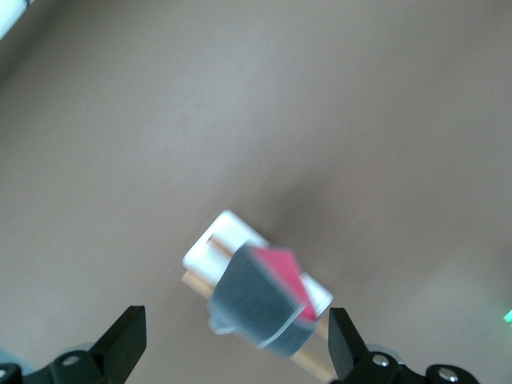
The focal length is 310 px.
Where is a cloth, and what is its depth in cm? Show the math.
Pixel: (258, 303)
Edge pixels: (219, 280), (309, 310)
Span in the image = √((309 − 219)² + (310 − 280)²) = 95 px
Physical span ≈ 8.6 cm
Depth = focal length × physical span ÷ span in the image = 310 × 8.6 ÷ 95 = 28.1 cm
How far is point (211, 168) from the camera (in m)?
0.48
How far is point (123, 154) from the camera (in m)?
0.46
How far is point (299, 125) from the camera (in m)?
0.48
